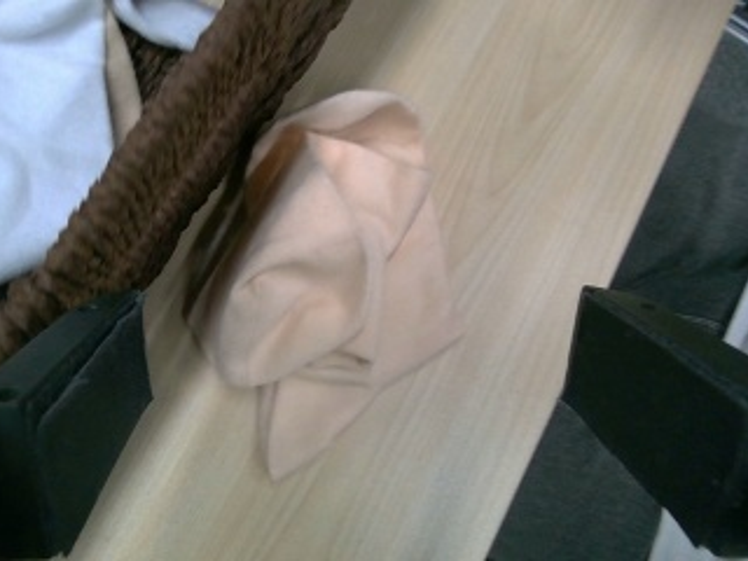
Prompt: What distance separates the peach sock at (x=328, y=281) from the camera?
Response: 20.8cm or so.

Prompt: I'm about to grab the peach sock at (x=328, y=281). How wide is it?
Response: 11.6cm, roughly.

